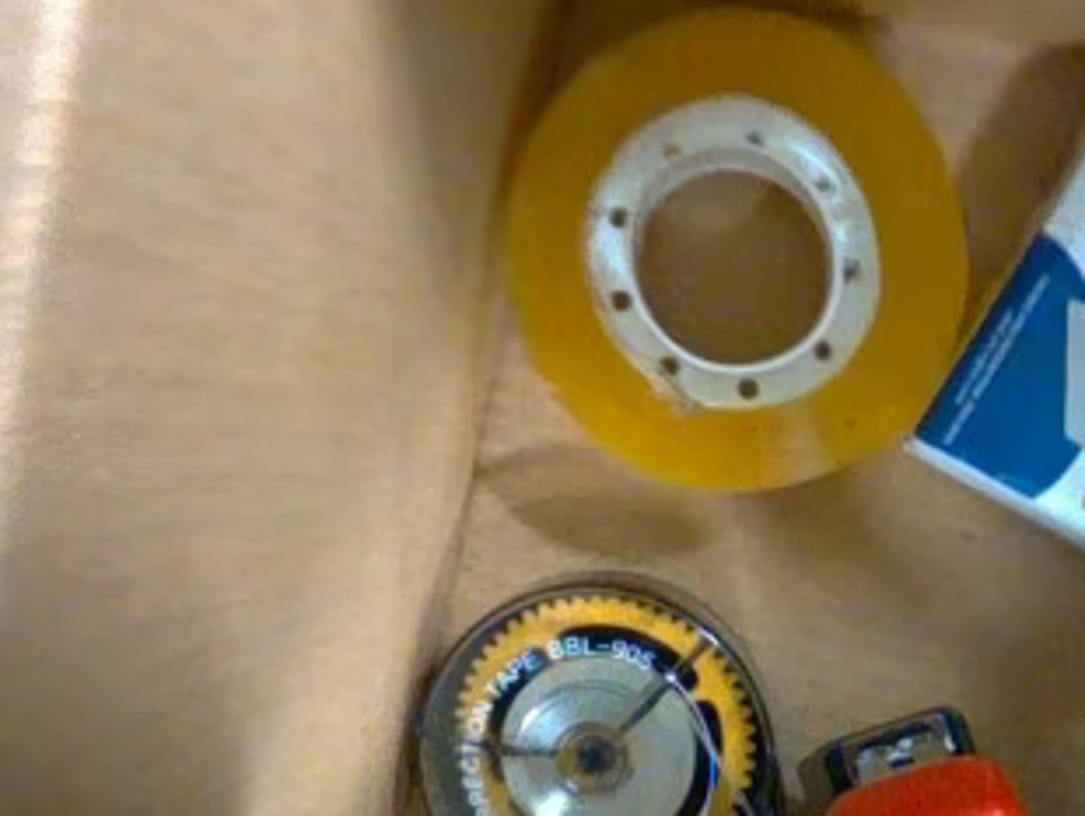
The breadth of the tape roll at x=743, y=99 is about 5.4 cm.
